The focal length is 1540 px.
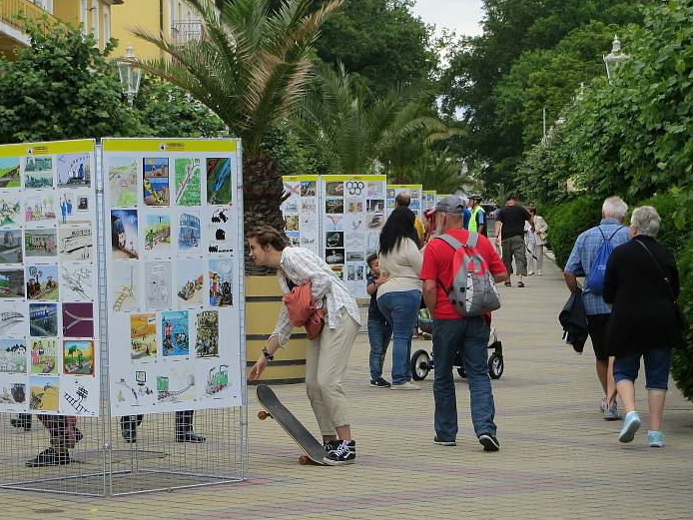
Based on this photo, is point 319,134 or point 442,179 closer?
point 319,134

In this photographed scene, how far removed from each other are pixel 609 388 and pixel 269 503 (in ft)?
14.9

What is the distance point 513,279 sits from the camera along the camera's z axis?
39794 mm

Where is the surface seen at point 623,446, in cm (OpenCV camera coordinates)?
(199, 134, 1108)

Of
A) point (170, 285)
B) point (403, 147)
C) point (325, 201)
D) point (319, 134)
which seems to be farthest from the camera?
point (403, 147)

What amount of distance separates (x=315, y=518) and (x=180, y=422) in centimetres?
242

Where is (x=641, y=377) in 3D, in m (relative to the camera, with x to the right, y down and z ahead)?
(3.04, 1.21, 15.91)

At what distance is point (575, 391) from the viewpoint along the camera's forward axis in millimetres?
14740

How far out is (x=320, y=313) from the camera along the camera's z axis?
1022cm

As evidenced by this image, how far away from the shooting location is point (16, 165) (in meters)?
9.33

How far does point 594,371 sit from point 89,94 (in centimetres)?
1246

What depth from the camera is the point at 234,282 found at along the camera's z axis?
9.59 m

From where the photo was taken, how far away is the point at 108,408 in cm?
919

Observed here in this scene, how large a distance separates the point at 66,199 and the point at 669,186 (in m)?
13.3

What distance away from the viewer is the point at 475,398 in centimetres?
1092

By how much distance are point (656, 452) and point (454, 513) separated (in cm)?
284

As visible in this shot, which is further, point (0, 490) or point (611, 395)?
point (611, 395)

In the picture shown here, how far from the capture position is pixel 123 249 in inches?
356

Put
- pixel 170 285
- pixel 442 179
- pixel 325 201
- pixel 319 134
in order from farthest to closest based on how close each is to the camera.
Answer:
pixel 442 179 → pixel 319 134 → pixel 325 201 → pixel 170 285

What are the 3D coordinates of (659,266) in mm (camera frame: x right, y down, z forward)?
(2216, 50, 10945)

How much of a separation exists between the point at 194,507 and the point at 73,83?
1847 cm

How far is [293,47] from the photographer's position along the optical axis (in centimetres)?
2024

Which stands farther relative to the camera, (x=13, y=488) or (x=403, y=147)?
(x=403, y=147)
